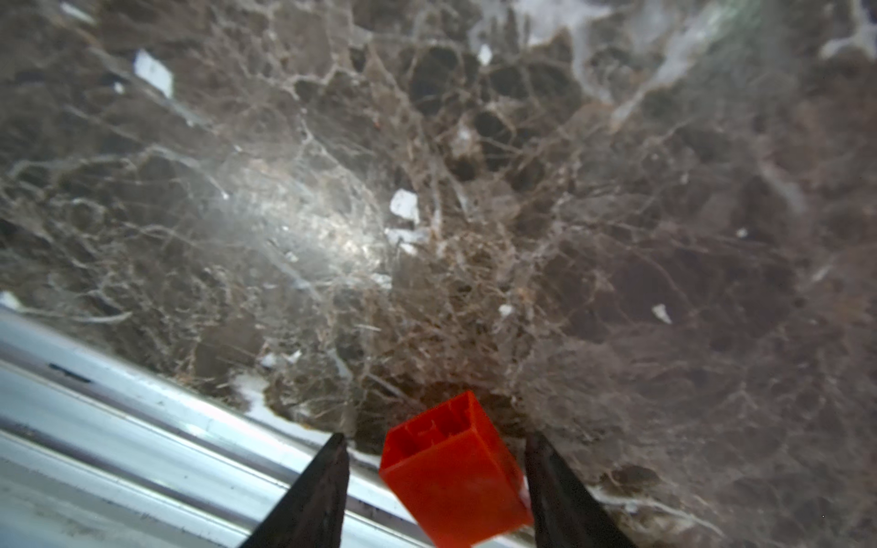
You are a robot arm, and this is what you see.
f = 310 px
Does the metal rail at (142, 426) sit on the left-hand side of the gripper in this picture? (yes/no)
Yes.
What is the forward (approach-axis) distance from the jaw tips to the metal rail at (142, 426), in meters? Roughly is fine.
Roughly 0.01m.
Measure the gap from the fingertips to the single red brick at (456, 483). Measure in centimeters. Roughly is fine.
Roughly 1cm.
